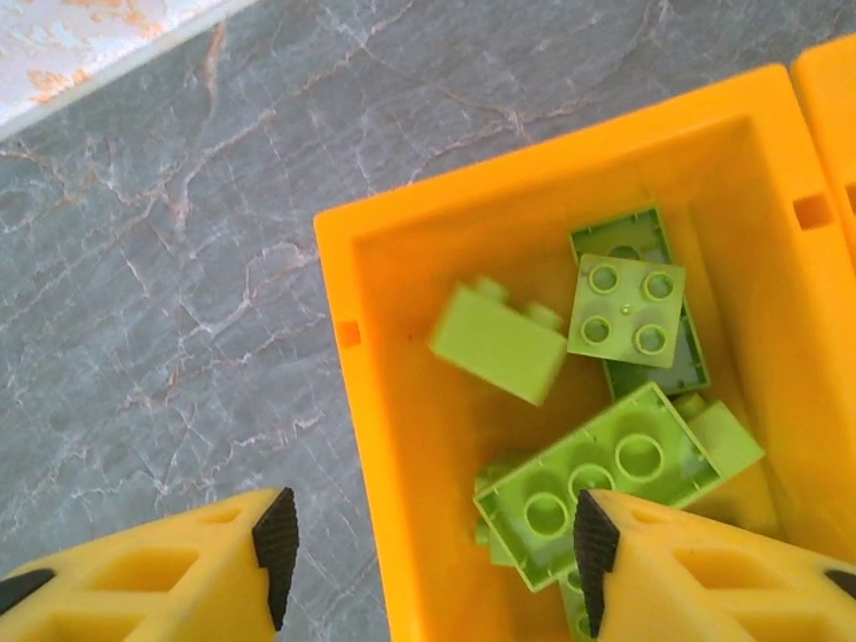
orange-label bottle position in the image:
not in the image
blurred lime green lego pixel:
(498, 343)
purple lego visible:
no
